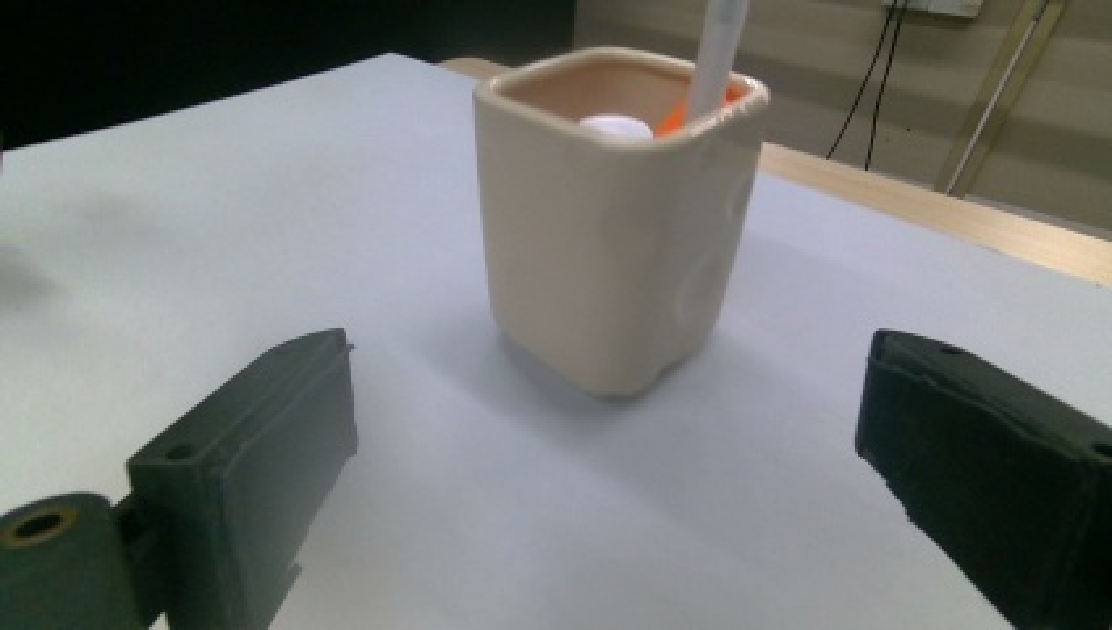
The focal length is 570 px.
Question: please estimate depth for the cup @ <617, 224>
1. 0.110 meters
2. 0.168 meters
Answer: 2

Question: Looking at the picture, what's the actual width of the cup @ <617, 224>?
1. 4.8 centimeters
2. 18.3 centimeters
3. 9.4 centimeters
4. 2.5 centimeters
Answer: 3

